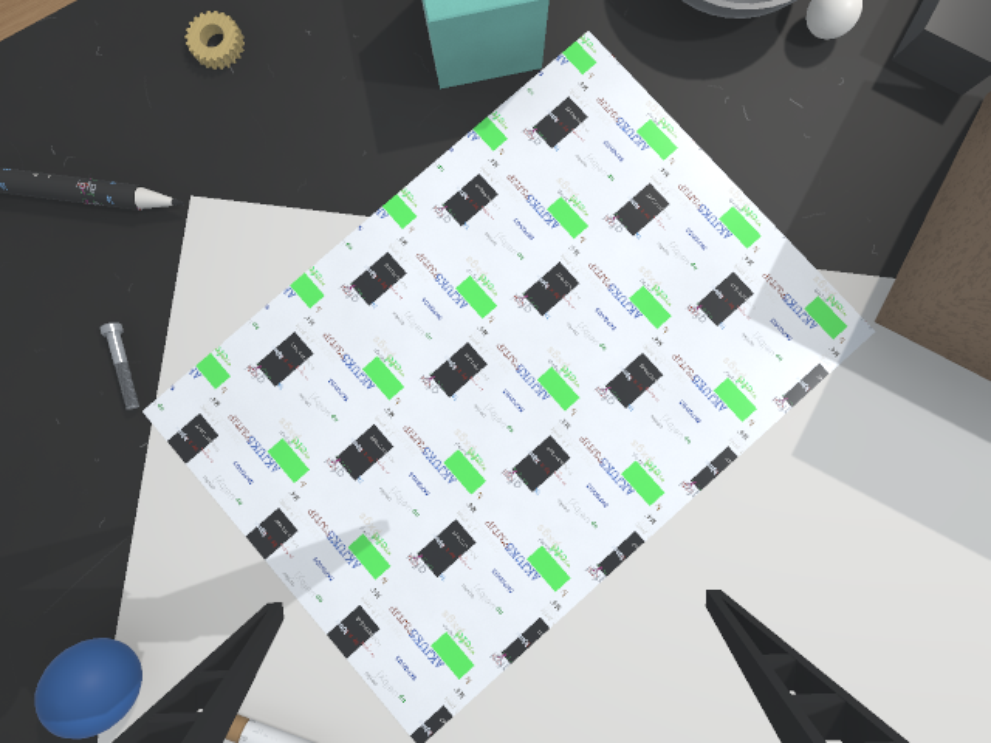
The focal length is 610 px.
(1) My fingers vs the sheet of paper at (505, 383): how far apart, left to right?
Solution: 0.7 cm right
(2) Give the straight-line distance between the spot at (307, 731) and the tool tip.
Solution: 19.3 cm
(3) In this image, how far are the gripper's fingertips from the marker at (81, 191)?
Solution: 28.9 cm
